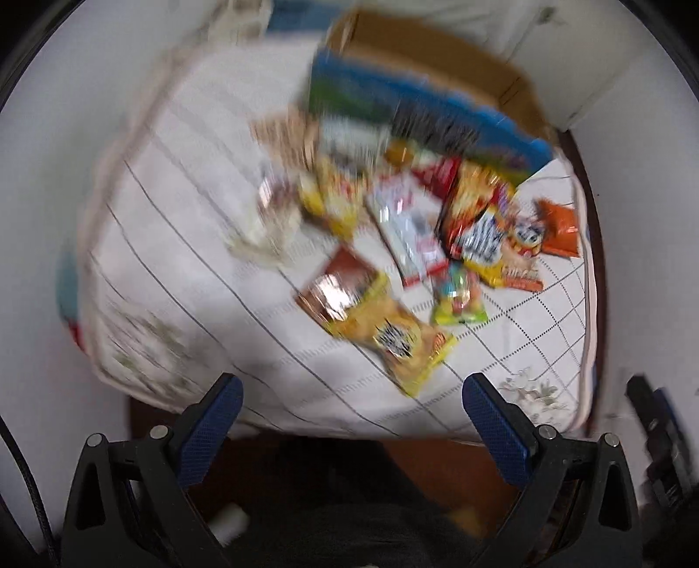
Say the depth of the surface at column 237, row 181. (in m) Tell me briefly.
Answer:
The depth of the surface at column 237, row 181 is 0.249m.
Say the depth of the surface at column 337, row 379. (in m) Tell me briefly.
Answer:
The depth of the surface at column 337, row 379 is 0.241m.
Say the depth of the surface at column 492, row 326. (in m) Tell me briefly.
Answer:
The depth of the surface at column 492, row 326 is 0.269m.
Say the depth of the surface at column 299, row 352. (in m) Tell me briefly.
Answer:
The depth of the surface at column 299, row 352 is 0.239m.
